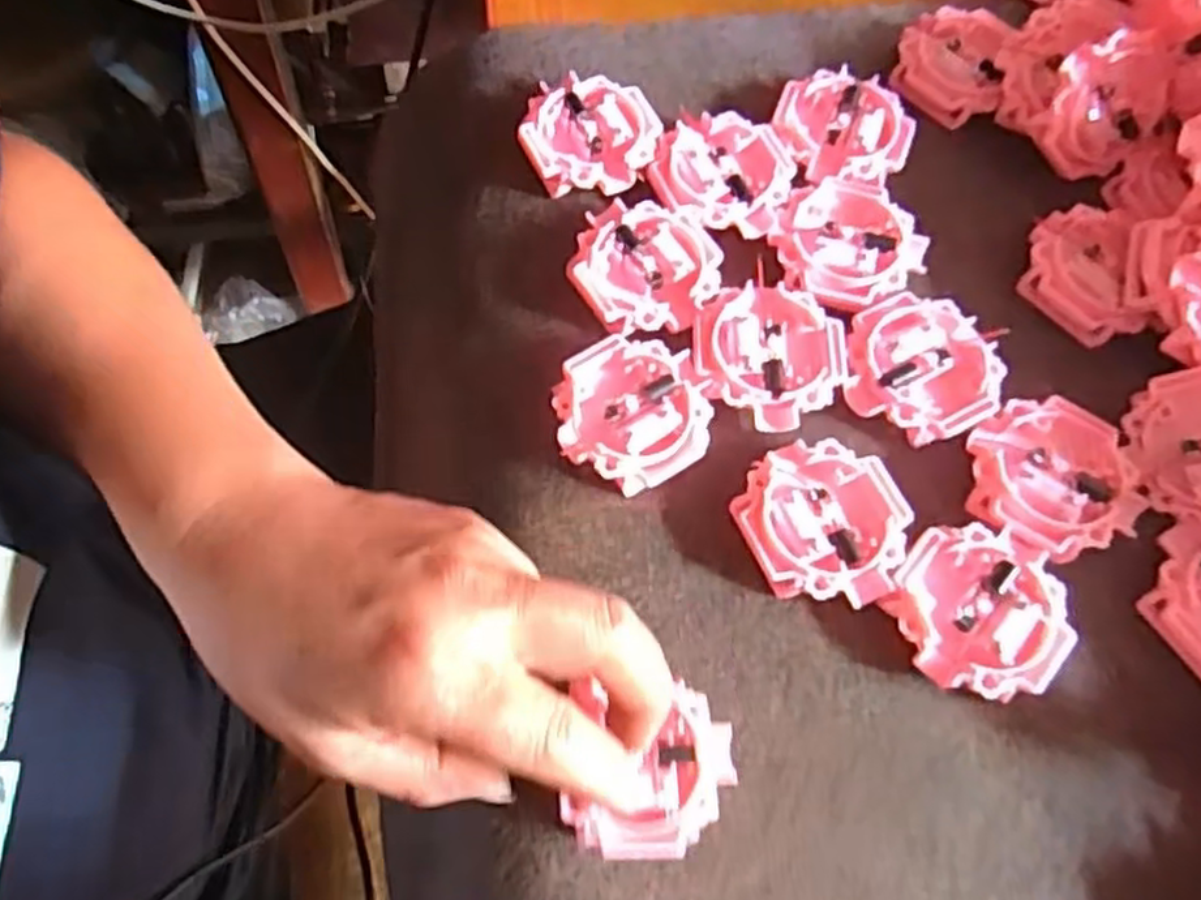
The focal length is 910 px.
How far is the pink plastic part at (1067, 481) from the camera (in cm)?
30.9
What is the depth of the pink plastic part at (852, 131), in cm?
36.7
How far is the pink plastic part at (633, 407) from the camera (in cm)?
32.0
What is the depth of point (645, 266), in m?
0.334
